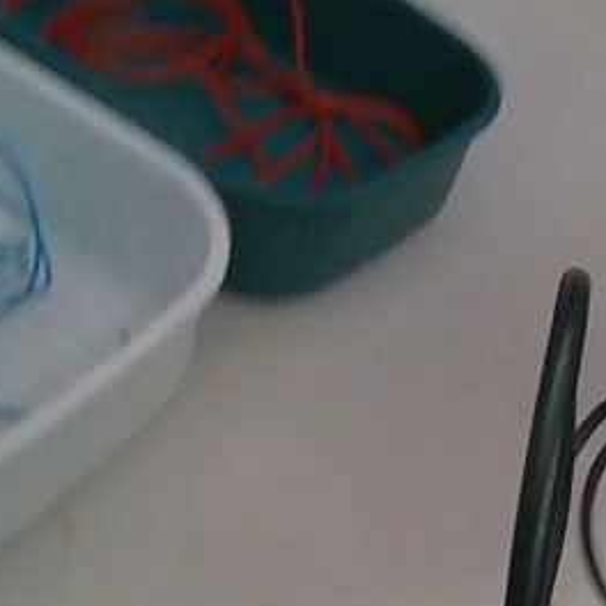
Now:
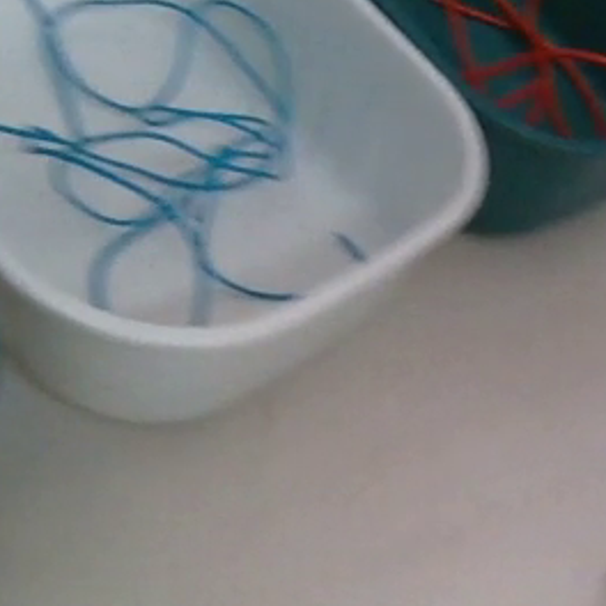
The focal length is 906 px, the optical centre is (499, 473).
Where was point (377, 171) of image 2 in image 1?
[141, 263]
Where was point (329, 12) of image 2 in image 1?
[49, 119]
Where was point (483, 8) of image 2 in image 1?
[248, 75]
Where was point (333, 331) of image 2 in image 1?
[111, 435]
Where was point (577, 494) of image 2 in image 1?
[412, 538]
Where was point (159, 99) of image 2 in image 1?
out of view
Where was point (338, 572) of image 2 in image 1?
out of view
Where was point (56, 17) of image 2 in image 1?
out of view
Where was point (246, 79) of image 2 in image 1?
out of view
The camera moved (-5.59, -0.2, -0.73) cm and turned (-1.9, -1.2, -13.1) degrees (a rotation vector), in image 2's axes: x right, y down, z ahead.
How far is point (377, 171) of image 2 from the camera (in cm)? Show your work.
Same point in image 1: (141, 263)
Lens distortion: small
With the camera's turn undone = (141, 263) rotated by (1.9, 1.2, 13.1) degrees = (220, 159)
Disparity in x = 220 - 377 = -157 px
Pixels from centre = 220 - 499 = -279 px
Depth = (focal length * move right - pixels from centre * move ahead) / disparity = (906 * (-5.59) - (-279) * (-0.73)) / (-157) = (-5064.54 - 203.67) / (-157) = -5268.21 / (-157) = 33.6 cm
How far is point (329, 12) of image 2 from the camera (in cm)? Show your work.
Same point in image 1: (49, 119)
Lens distortion: small
With the camera's turn undone = (49, 119) rotated by (1.9, 1.2, 13.1) degrees = (161, -4)
Disparity in x = 161 - 329 = -168 px
Pixels from centre = 161 - 499 = -338 px
Depth = (focal length * move right - pixels from centre * move ahead) / disparity = (906 * (-5.59) - (-338) * (-0.73)) / (-168) = (-5064.54 - 246.74) / (-168) = -5311.28 / (-168) = 31.6 cm
